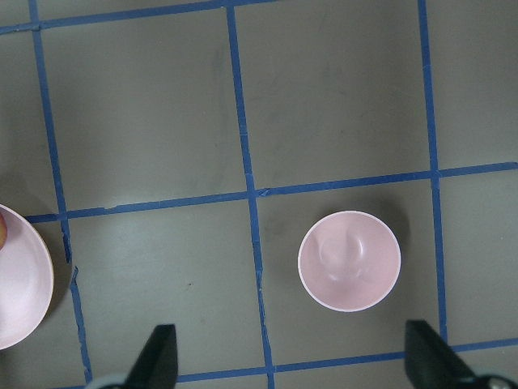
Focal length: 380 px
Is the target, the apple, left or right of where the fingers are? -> I'm going with left.
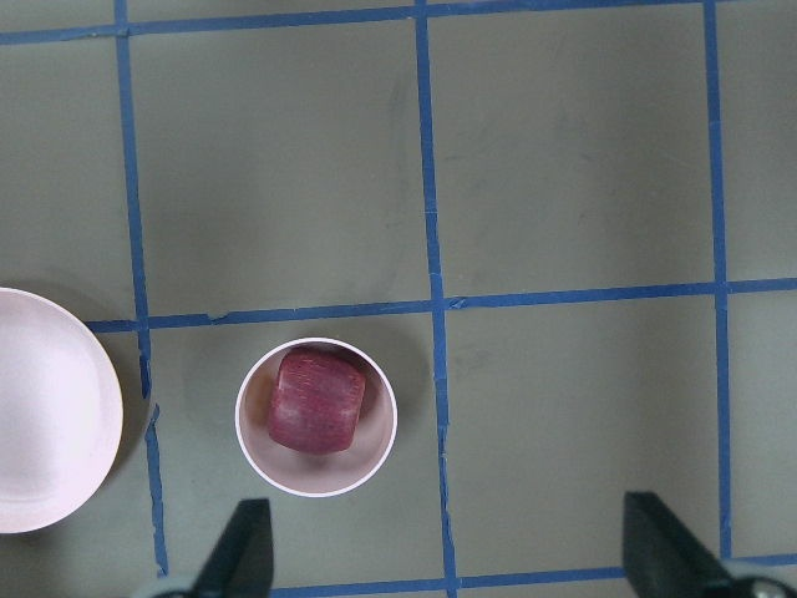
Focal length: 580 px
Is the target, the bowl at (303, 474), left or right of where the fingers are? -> I'm going with left.
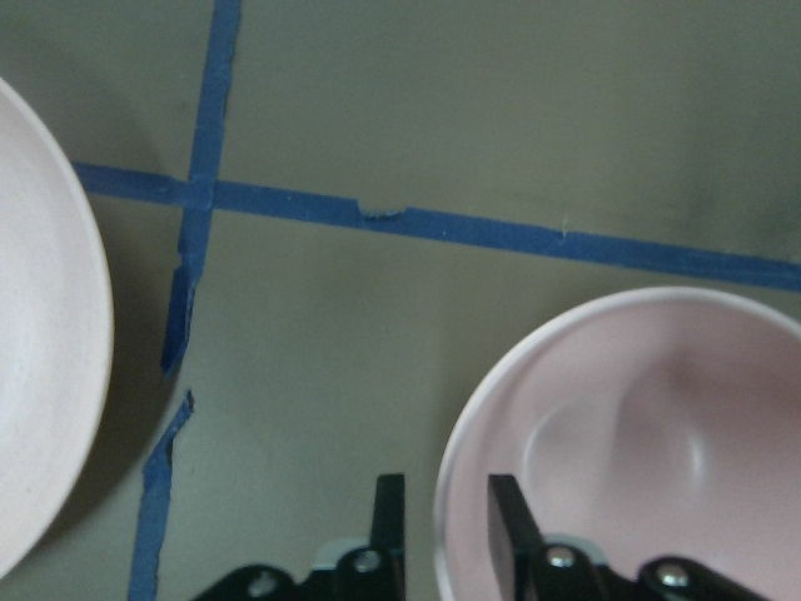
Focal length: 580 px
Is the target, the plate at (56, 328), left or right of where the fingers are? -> I'm going with left.
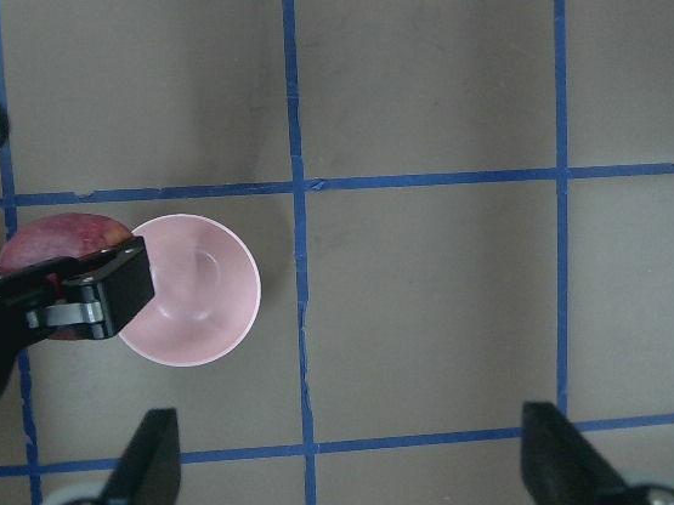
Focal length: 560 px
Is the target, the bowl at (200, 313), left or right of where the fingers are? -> I'm going with left.
